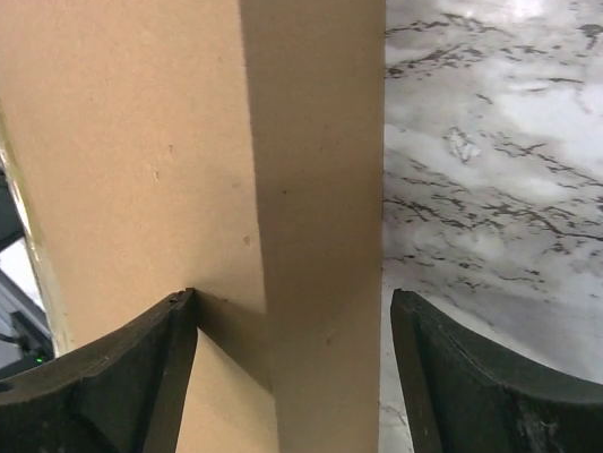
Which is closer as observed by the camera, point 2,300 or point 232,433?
point 232,433

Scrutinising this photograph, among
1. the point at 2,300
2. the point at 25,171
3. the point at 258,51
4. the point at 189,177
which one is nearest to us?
the point at 258,51

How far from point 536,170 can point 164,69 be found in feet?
0.35

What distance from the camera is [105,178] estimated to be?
6.40 inches

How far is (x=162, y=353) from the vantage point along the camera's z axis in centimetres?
10.8

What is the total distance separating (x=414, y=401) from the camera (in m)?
0.12

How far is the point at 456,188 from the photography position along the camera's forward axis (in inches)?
5.53

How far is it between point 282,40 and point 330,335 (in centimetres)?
9.1

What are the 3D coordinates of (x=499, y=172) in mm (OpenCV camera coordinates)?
(59, -16, 130)

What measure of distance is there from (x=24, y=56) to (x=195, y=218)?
11.4cm

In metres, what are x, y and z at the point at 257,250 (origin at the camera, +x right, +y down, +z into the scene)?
(-0.011, 0.006, 0.116)

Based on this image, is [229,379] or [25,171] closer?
[229,379]

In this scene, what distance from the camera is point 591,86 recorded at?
0.11 m

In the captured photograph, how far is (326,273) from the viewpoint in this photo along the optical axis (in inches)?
5.45

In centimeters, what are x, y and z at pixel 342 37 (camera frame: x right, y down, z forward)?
(1.1, -5.2, 12.5)

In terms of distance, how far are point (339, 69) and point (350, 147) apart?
23mm

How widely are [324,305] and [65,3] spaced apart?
0.422ft

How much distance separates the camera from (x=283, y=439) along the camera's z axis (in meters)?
0.14

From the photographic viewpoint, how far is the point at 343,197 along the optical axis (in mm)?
138

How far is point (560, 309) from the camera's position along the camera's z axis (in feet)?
0.42

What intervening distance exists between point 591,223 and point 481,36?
0.197 ft

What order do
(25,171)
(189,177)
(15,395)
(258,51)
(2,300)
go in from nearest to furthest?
1. (15,395)
2. (258,51)
3. (189,177)
4. (25,171)
5. (2,300)
